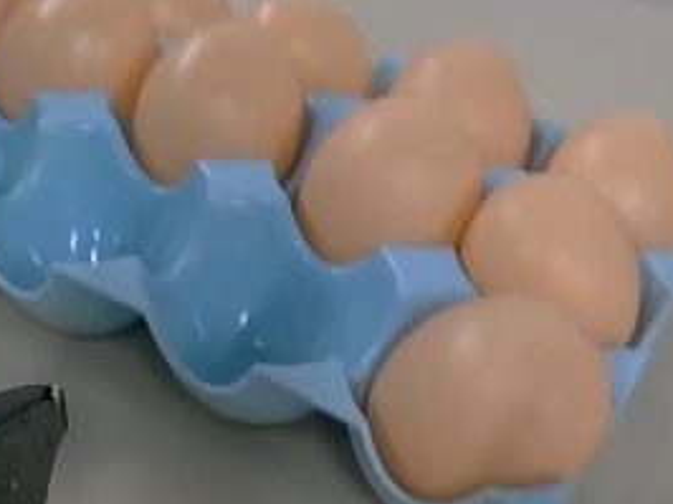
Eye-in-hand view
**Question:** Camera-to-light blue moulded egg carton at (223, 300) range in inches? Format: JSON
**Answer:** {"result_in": 8.6}

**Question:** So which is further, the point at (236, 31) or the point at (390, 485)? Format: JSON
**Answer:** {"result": "point at (236, 31)"}

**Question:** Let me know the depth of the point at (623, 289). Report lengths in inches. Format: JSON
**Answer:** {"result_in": 8.5}

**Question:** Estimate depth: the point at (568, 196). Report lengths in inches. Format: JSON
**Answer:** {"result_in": 8.6}

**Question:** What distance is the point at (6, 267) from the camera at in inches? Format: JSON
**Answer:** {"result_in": 8.6}

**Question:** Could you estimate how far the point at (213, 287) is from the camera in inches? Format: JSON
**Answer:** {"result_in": 8.6}

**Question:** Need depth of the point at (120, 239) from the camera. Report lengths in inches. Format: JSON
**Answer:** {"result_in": 9.3}

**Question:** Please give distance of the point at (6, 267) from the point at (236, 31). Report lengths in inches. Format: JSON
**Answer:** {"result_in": 3.2}

